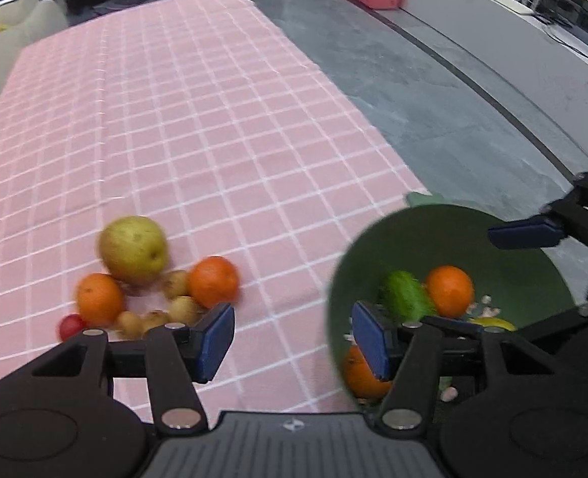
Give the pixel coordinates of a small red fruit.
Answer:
(70, 327)

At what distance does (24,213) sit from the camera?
1.236 feet

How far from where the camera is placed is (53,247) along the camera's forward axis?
349 mm

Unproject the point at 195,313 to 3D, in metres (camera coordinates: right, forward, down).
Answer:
(-0.081, 0.296, 0.061)

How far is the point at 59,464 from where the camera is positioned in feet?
0.14

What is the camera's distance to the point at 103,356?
0.263 feet

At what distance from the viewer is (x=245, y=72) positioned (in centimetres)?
54.6

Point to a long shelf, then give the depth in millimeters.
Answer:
(515,19), 1143 millimeters

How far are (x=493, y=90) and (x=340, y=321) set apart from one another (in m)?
1.44

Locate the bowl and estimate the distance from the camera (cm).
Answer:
[442, 230], 29.0 cm

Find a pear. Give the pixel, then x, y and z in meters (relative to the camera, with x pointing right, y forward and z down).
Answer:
(134, 248), at (-0.131, 0.289, 0.009)

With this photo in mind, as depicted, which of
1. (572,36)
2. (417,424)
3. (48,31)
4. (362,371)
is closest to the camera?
(417,424)

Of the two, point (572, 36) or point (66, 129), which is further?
point (572, 36)

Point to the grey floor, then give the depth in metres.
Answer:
[417,84], 1.279 metres

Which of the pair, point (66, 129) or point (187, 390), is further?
point (66, 129)

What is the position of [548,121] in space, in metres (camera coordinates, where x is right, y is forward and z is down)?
(1.015, 1.186, -0.450)

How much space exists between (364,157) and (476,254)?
0.618 feet

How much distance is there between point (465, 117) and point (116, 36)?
111.4 centimetres

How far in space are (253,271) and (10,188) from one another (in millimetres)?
369

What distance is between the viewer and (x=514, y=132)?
112.7cm

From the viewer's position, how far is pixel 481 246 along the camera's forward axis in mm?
288

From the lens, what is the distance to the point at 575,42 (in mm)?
1023
